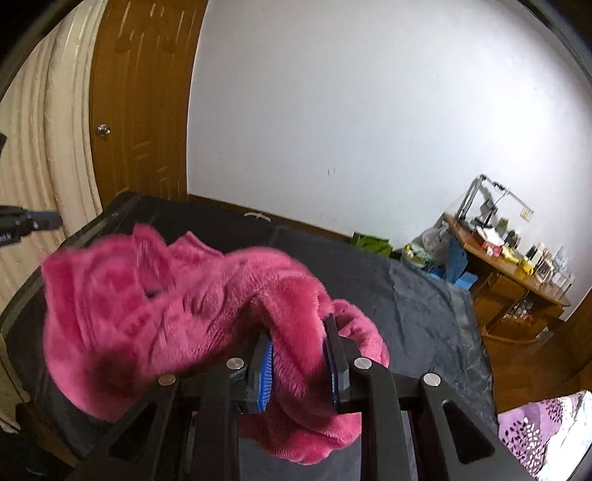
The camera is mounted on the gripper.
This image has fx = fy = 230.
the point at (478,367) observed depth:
33.5 cm
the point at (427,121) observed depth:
109.5 cm
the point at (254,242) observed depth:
52.5 cm
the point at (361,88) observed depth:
110.4 cm
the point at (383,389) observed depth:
6.5 cm
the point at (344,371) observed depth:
7.6 cm
